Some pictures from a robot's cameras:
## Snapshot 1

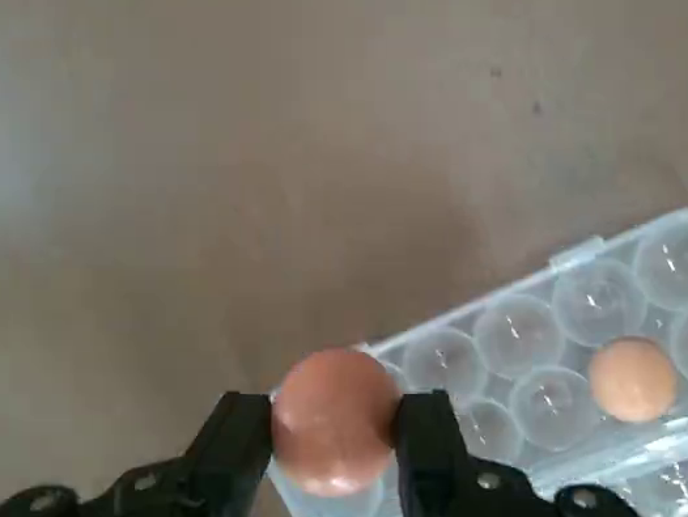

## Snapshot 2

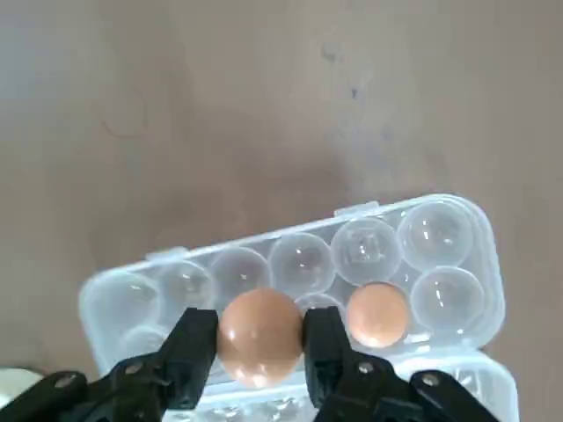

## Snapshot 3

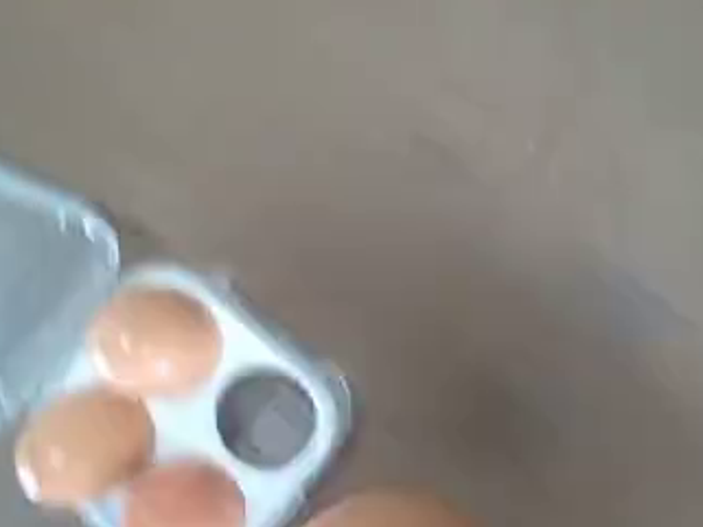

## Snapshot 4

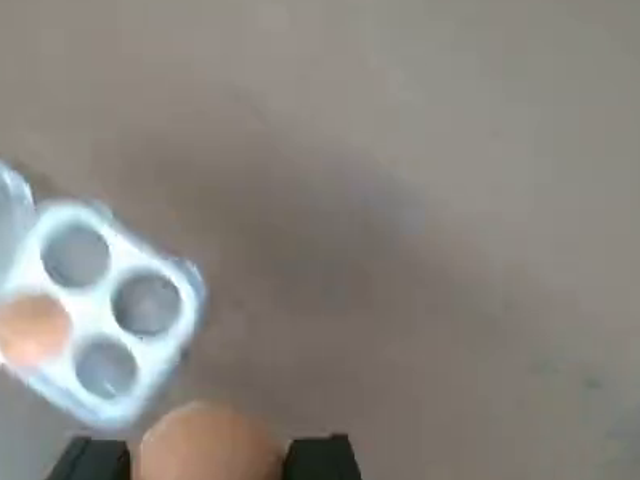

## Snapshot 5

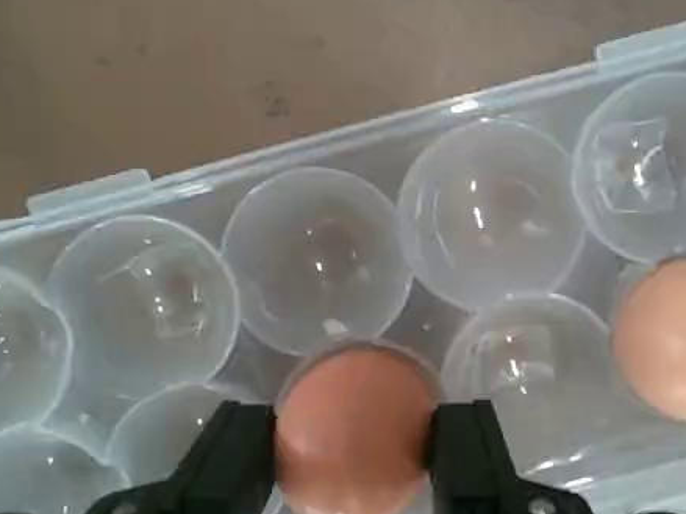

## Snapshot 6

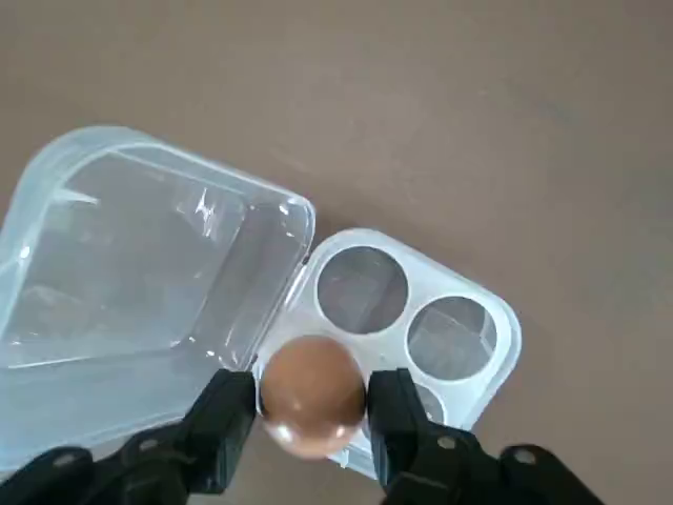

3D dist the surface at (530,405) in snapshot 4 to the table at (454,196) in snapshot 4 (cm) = 12.7
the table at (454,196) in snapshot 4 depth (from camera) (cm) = 34.4
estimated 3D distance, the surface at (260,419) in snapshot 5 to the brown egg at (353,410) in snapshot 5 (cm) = 2.0
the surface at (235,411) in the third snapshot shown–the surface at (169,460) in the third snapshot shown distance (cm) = 3.1
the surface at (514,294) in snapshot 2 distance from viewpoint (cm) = 25.9
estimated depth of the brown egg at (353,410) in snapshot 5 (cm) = 12.8
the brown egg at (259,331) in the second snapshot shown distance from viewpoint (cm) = 12.5
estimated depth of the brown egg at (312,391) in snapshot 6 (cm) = 12.8
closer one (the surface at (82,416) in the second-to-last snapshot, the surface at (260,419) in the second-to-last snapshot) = surface at (260,419) in the second-to-last snapshot
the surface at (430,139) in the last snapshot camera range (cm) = 20.0
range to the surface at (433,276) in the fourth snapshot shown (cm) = 35.1
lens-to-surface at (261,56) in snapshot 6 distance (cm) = 19.5
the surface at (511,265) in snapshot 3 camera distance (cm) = 32.7
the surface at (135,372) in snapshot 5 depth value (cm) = 17.7
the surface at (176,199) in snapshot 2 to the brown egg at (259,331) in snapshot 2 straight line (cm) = 18.7
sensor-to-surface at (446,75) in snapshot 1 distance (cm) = 30.3
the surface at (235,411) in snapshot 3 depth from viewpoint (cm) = 33.6
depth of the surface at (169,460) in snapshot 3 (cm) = 33.2
